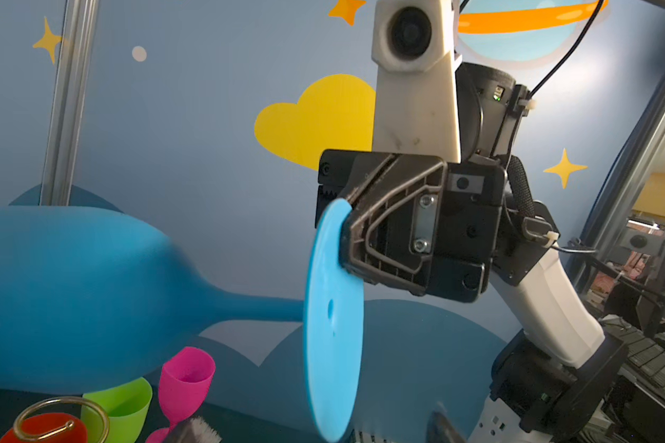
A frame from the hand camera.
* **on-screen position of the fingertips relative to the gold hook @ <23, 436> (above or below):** above
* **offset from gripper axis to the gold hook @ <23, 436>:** left: 12 in, down: 11 in
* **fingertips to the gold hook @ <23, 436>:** 18 in
